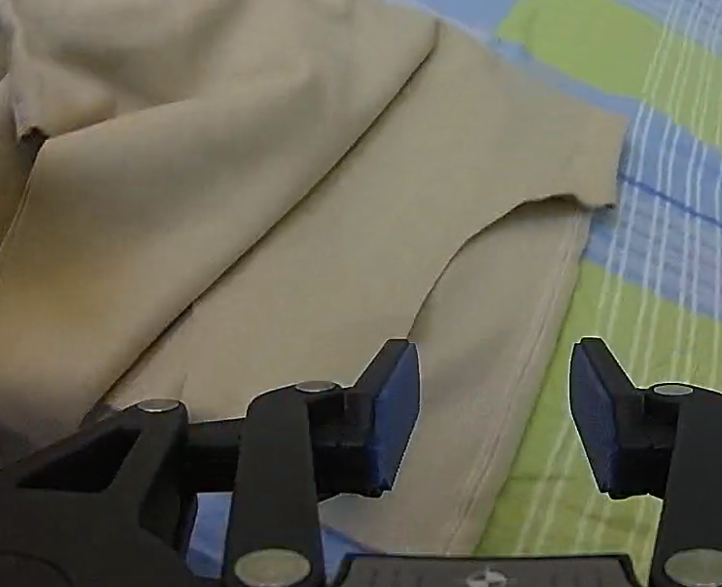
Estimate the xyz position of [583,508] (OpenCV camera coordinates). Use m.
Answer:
(0.079, 0.082, 0.255)

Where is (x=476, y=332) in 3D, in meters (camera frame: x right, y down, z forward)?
(0.046, 0.016, 0.291)

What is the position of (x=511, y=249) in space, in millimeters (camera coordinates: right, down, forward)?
(67, -19, 321)

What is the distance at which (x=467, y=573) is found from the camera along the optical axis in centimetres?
6.1

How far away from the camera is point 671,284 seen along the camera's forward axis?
0.333 meters

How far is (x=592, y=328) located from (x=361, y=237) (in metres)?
0.107

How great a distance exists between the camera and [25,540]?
6.3cm

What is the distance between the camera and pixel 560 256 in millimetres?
325

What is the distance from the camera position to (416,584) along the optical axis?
60 millimetres

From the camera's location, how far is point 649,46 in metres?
0.479

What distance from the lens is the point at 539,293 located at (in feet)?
1.013

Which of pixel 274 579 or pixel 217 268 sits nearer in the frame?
pixel 274 579

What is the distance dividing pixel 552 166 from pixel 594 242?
46 millimetres

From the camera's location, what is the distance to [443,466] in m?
0.256

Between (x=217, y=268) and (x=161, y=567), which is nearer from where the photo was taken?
(x=161, y=567)

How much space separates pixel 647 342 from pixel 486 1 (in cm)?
28.0

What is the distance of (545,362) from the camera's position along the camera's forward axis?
0.946 feet

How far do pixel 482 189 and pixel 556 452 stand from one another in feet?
0.429

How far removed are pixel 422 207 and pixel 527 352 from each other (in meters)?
0.080

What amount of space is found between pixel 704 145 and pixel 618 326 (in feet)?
0.600
